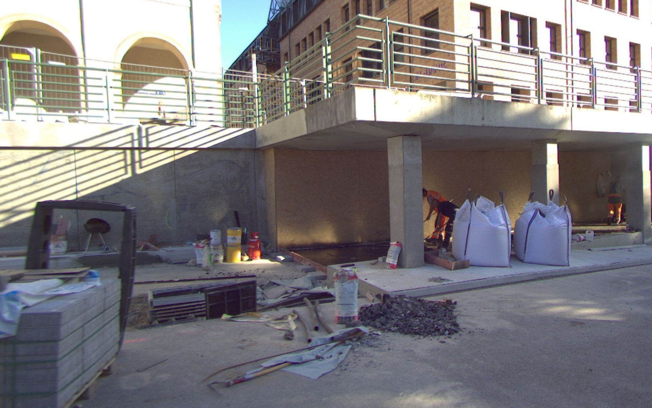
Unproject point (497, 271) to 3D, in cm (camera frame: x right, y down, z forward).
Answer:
(295, 111, 688)

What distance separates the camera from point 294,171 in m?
10.7

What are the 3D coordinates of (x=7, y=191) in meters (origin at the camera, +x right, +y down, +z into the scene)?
(-6.42, -0.24, 8.59)

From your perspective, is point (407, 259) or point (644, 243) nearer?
point (407, 259)

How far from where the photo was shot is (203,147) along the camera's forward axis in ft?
33.9

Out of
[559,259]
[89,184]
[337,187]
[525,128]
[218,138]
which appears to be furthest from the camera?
[337,187]

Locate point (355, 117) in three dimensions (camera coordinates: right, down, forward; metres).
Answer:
(0.48, -1.33, 6.48)

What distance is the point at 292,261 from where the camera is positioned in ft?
28.9

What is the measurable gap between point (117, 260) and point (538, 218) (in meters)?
8.66

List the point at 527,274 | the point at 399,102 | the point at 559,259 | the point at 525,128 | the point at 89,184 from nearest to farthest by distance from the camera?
the point at 399,102, the point at 527,274, the point at 559,259, the point at 525,128, the point at 89,184

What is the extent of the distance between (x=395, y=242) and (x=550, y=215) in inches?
126

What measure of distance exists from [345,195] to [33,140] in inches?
283

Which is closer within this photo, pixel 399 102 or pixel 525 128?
pixel 399 102

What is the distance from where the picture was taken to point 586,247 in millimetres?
9424

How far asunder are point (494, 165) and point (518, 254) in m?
6.56

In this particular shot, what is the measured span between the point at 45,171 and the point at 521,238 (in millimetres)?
9931

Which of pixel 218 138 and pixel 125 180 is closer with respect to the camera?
pixel 125 180

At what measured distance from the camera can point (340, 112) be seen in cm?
661

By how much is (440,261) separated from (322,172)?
184 inches

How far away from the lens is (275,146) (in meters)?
10.5

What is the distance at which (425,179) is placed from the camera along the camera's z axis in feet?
41.6

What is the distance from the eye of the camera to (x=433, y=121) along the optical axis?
7.27 meters

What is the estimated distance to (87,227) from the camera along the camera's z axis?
29.4 ft
